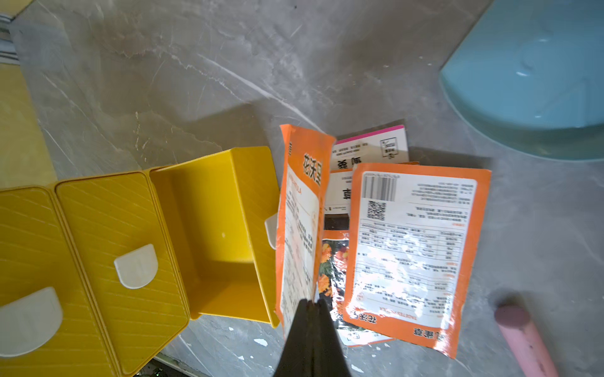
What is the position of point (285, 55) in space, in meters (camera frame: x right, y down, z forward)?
(-0.023, -0.136, 0.231)

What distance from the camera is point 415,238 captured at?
0.660 ft

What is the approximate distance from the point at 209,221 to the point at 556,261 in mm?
387

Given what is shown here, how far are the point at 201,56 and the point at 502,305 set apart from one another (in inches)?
16.71

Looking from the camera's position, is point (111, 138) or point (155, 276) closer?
point (155, 276)

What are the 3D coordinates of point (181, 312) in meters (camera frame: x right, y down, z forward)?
(-0.157, 0.145, 0.267)

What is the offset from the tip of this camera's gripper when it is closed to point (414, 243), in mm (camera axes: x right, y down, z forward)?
(102, -2, 107)

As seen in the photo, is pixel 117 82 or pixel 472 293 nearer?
pixel 472 293

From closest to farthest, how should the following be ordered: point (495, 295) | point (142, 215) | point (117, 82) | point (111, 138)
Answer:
point (495, 295) → point (142, 215) → point (117, 82) → point (111, 138)

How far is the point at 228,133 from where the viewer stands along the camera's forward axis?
0.931 ft

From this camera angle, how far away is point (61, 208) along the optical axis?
0.596 ft

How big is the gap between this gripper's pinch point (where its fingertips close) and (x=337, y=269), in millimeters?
154

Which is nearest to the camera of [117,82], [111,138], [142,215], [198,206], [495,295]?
[495,295]

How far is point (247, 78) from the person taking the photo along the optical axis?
0.26 m

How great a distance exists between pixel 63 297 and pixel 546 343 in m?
0.43

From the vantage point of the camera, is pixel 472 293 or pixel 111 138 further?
pixel 111 138

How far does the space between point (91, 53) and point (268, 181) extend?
399 mm

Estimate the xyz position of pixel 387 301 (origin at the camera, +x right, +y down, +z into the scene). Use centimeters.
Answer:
(8.6, 11.1, 22.6)

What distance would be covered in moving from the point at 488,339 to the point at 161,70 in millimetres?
506

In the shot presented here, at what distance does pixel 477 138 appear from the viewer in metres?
0.18

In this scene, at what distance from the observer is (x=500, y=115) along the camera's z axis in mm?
171

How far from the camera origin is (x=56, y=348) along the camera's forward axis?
174mm

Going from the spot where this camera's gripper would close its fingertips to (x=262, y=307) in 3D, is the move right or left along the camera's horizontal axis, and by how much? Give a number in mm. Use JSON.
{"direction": "left", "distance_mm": 56}

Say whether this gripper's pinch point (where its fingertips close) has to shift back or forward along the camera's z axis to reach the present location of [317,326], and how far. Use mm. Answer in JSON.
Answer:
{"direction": "back", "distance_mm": 20}

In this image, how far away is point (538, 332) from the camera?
0.18 metres

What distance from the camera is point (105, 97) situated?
0.37m

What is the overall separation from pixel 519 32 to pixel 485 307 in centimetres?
22.4
